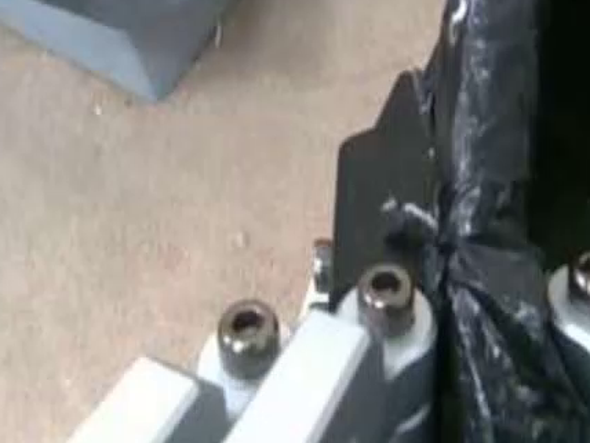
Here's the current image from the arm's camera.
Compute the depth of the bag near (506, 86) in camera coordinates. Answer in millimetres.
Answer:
Approx. 112 millimetres
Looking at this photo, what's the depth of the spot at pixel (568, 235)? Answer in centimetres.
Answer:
Approx. 11.8 centimetres
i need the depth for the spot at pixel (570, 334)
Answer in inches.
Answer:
Approx. 3.8 inches
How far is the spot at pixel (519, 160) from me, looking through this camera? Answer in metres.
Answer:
Approx. 0.109 metres
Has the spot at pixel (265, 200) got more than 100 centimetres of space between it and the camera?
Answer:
Nope
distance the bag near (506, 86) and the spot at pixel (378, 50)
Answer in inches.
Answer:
Approx. 19.8 inches
